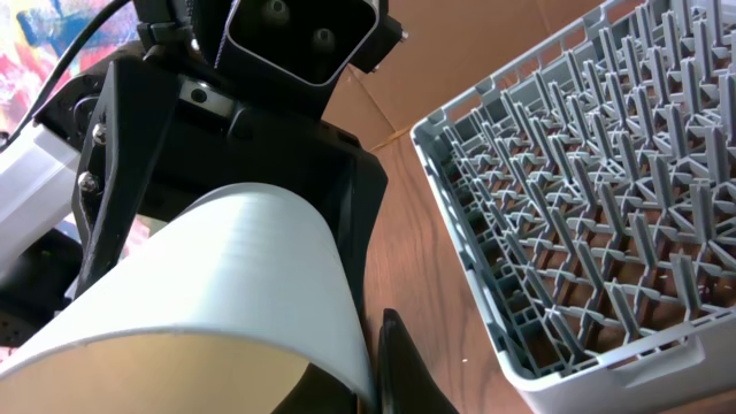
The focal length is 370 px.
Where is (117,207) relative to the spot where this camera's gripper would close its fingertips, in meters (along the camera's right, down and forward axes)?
(-0.070, -0.034, 0.011)

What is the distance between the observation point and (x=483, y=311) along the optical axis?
0.358 metres

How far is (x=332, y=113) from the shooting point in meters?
0.862

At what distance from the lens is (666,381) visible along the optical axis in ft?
0.946

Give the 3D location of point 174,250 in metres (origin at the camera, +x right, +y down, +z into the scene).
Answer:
(-0.045, 0.011, 0.088)

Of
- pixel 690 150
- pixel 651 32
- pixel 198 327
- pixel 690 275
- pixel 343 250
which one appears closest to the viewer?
pixel 198 327

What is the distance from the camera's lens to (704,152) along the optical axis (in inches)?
16.62

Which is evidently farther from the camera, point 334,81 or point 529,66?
point 529,66

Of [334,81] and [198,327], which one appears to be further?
[334,81]

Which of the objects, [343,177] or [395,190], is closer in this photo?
[343,177]

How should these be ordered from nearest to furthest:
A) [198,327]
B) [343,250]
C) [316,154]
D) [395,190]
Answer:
1. [198,327]
2. [343,250]
3. [316,154]
4. [395,190]

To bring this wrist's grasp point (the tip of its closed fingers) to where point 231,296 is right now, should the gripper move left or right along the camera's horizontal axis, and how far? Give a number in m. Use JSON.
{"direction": "left", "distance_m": 0.025}

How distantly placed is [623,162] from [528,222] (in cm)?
13.1

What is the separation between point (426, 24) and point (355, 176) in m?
0.697

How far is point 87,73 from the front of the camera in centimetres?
20.3

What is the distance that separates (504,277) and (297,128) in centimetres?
38.4

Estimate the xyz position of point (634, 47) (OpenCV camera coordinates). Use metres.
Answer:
(0.397, -0.232, 0.544)

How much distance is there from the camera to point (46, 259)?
0.340 m

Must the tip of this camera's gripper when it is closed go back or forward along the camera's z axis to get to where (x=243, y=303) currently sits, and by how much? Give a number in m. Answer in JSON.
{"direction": "back", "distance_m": 0.024}

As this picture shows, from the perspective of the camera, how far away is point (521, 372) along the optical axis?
1.035 ft

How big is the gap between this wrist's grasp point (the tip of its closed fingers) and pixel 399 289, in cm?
49.8

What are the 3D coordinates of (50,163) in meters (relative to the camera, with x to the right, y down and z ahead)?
(-0.195, -0.026, 0.229)

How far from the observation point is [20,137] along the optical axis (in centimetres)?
22.0

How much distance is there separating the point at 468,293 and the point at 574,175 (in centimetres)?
21.2

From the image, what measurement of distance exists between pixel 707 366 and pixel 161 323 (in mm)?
374

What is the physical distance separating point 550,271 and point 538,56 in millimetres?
379

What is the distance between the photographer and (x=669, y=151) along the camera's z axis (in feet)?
1.456
